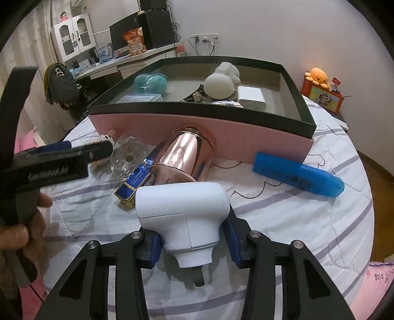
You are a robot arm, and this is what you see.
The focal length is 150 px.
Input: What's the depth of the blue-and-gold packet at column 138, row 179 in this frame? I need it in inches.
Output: approximately 5.3 in
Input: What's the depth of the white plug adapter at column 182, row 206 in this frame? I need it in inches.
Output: approximately 3.2 in
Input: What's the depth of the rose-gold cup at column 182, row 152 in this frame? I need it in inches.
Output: approximately 4.6 in
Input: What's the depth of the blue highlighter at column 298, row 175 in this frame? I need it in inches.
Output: approximately 4.5 in
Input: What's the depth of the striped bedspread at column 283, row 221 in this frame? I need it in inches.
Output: approximately 4.2 in
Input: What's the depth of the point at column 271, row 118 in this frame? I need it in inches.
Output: approximately 4.0 in
